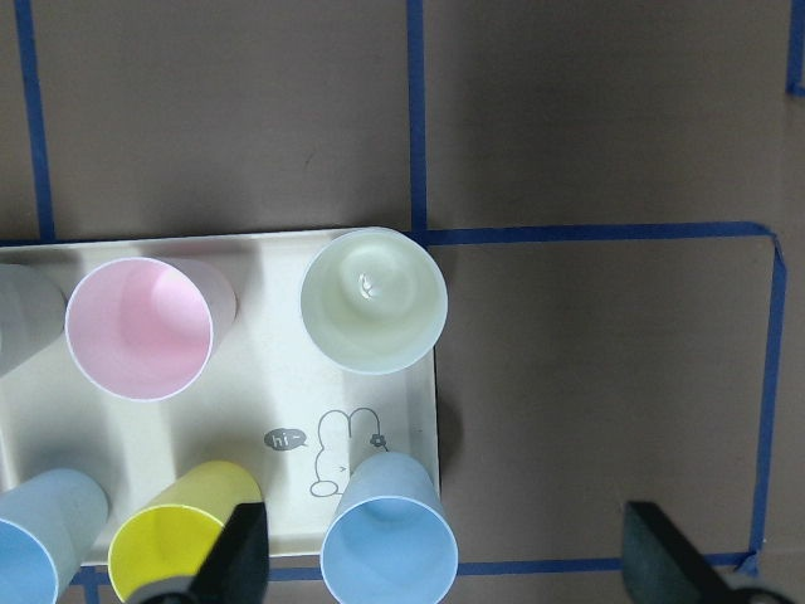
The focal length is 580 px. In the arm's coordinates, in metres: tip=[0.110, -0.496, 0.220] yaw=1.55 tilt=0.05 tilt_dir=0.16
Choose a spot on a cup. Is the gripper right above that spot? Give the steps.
Cup: pixel (390, 550)
Where the gripper would land: (421, 337)
Gap right in the image ≈ -0.021 m
Gap up in the image ≈ -0.135 m
Image right, in the arm's axes = (cos(yaw), sin(yaw)) = (cos(1.55), sin(1.55)) = (0.021, 1.000)
Image up, in the arm's axes = (-sin(yaw), cos(yaw)) = (-1.000, 0.021)
Move = gap right × image right + gap up × image up = -0.021 × (0.021, 1.000) + (-0.135) × (-1.000, 0.021) = (0.135, -0.024) m
Goal = tip + move = (0.110, -0.496) + (0.135, -0.024) = (0.245, -0.520) m
Length of the move = √(0.135² + (-0.024)²) = 0.137 m
Lined up (within 0.02 m)? 0.137 ≥ 0.02, so no
